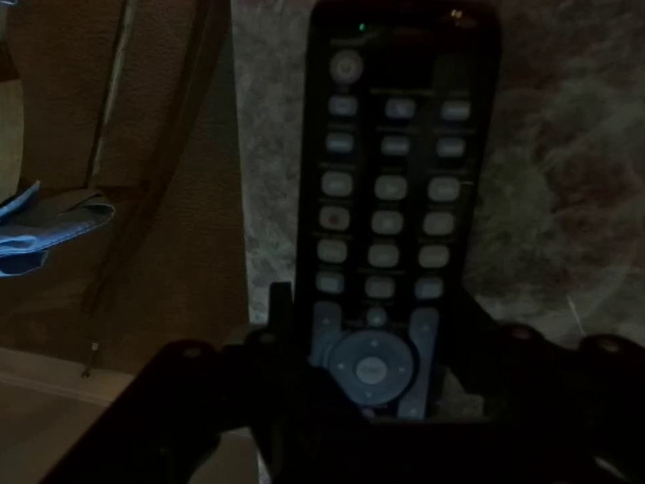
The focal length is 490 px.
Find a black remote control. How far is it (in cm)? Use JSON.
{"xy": [402, 56], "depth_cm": 12.1}
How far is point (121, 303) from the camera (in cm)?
95.0
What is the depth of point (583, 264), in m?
0.152
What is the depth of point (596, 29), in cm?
12.9
